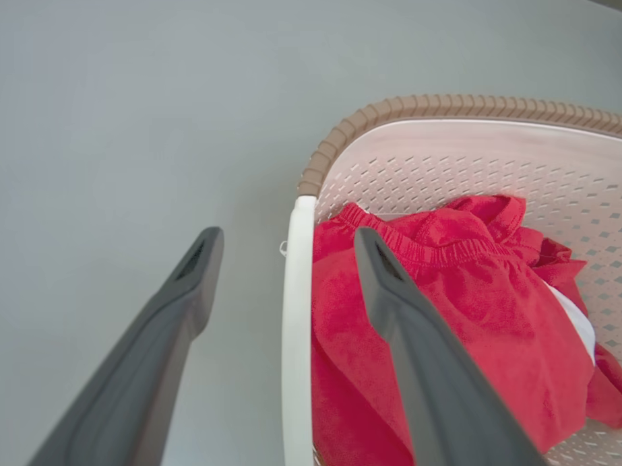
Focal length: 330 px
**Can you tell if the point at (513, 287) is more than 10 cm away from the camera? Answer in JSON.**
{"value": true}

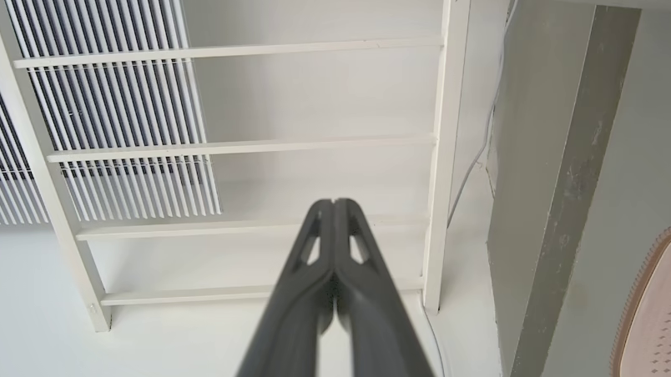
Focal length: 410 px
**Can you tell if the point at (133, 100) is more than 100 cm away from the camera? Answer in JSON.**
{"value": false}

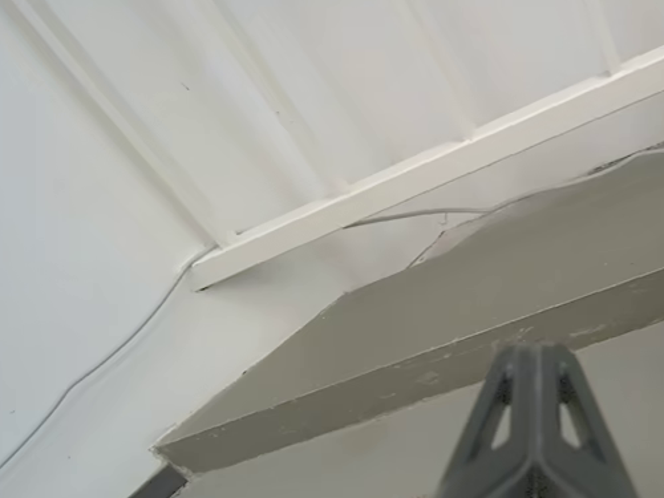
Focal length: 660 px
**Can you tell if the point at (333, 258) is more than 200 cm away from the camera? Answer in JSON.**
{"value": false}

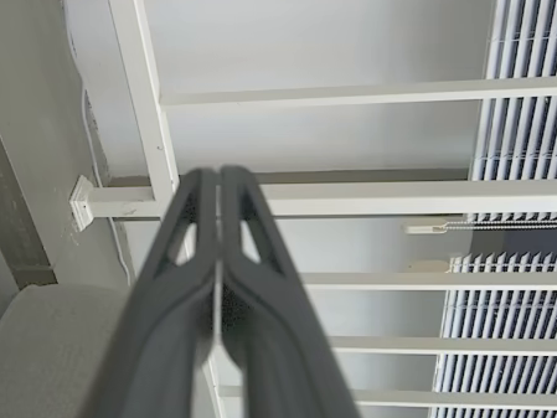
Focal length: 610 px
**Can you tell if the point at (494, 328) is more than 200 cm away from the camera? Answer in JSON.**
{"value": false}

